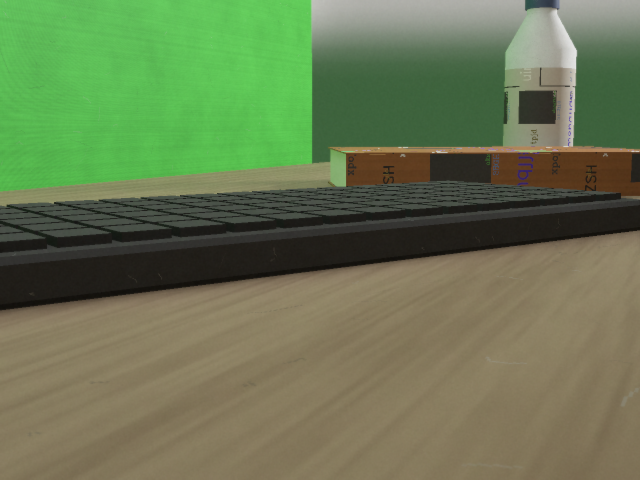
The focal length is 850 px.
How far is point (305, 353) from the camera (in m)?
0.180
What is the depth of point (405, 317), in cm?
21.3
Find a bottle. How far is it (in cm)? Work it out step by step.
Position in the image: (540, 81)
Endpoints: (505, 72), (575, 74)
Size in the image = sqrt((575 - 505)^2 + (74 - 72)^2) = 70 px
True size: about 6.1 cm
Distance from the camera = focal length * true size / size in the image = 850 * 6.1 / 70 = 74.1 cm
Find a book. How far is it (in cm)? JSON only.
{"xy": [491, 166], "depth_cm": 57.1}
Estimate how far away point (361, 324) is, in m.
0.206
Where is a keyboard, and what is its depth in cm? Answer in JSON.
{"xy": [277, 234], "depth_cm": 27.1}
